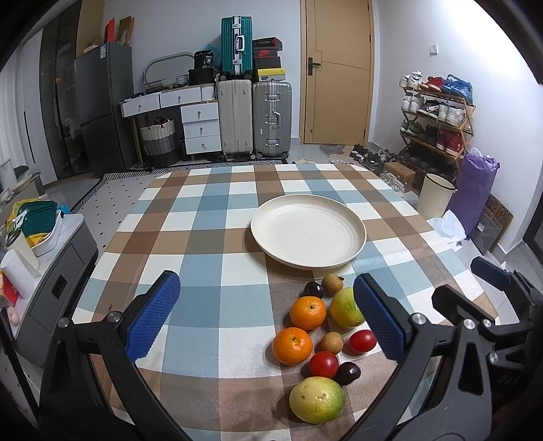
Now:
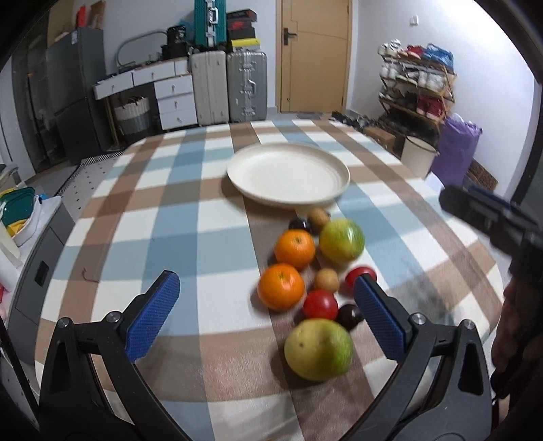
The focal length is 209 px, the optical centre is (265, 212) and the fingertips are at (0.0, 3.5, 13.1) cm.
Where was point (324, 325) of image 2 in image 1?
[324, 382]
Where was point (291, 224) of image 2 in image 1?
[306, 287]
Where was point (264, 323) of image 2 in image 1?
[275, 373]
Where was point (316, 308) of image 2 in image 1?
[320, 367]
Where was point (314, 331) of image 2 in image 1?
[315, 387]
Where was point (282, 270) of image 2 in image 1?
[295, 333]
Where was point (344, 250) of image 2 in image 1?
[351, 318]
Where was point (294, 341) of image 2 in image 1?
[297, 393]
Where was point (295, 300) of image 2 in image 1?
[303, 358]
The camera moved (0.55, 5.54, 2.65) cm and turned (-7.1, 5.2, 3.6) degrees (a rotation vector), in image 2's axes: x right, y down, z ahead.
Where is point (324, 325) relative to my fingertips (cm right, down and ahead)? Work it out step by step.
Same point in image 1: (324, 382)
Lens distortion: too large to triangulate
Estimated depth ≈ 15.1 cm
Right of the camera ≈ 4.9 cm
Down from the camera ≈ 9.4 cm
Offset = (right, down, depth) - fingertips = (4.9, 9.4, 15.1) - (0.0, 3.5, 13.1) = (4.9, 5.9, 2.0) cm
Is that point where the fingertips would close? no
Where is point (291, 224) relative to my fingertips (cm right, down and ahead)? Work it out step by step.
Same point in image 1: (306, 287)
Lens distortion: too large to triangulate
Estimated depth ≈ 28.4 cm
Right of the camera ≈ 3.4 cm
Down from the camera ≈ 1.7 cm
Offset = (right, down, depth) - fingertips = (3.4, 1.7, 28.4) - (0.0, 3.5, 13.1) = (3.4, -1.8, 15.3) cm
Is that point where the fingertips would close? no
